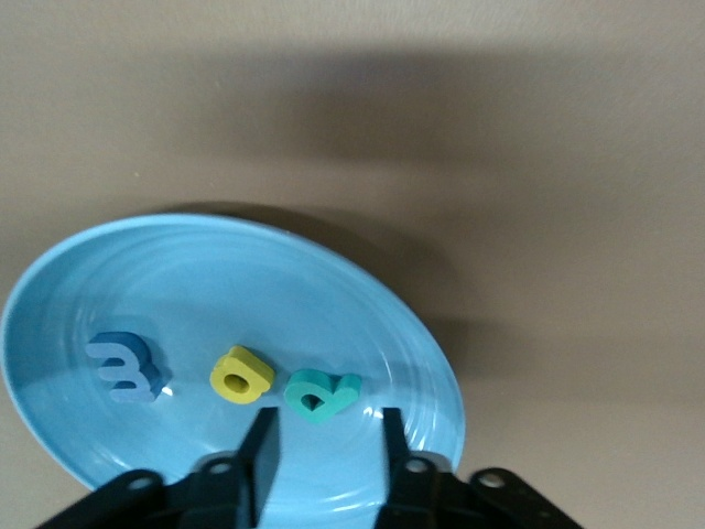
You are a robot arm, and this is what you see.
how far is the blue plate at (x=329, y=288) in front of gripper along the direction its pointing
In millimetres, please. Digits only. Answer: 6
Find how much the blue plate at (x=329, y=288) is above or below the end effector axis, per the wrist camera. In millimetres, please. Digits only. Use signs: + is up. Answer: +55
